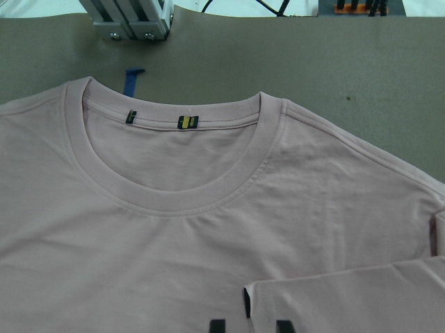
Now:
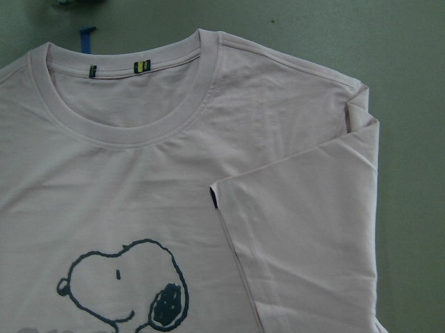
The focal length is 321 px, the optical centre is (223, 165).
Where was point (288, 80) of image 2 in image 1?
[361, 170]
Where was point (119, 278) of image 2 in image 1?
out of view
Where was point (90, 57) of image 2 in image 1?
[131, 101]
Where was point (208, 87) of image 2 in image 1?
[262, 160]
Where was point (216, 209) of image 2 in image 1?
[248, 318]
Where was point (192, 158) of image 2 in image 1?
[228, 244]
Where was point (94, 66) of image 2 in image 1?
[134, 112]
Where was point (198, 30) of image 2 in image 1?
[259, 94]
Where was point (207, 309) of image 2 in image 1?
out of view
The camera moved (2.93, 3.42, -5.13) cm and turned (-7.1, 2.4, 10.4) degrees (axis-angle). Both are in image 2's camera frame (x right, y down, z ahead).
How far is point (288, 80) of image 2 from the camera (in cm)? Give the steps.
Same point in image 1: (361, 170)
Lens distortion: small
Corrected for the turn = (361, 170) rotated by (7.1, -2.4, -10.4) degrees = (342, 107)
Parallax in x = 342 − 288 = 54 px
Pixels from centre = 342 − 223 = 119 px
Depth = (focal length × move right − pixels from centre × move ahead) / parallax = (321 × 2.93 − 119 × (-5.13)) / 54 = (940.53 − (-610.47)) / 54 = 1551 / 54 = 28.7 cm
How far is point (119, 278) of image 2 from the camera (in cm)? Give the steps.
Same point in image 1: out of view, so can't triangulate
Depth ≈ 28.7 cm
